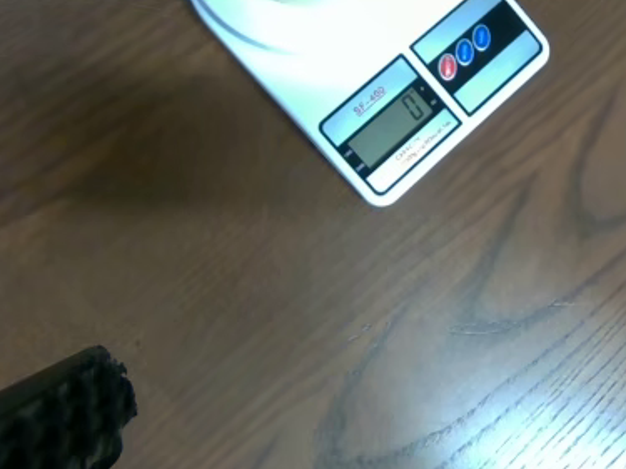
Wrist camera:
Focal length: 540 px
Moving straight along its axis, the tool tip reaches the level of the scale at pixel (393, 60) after 25.3 cm.
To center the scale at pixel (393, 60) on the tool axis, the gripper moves 0.2 cm to the right and 0.2 cm up.
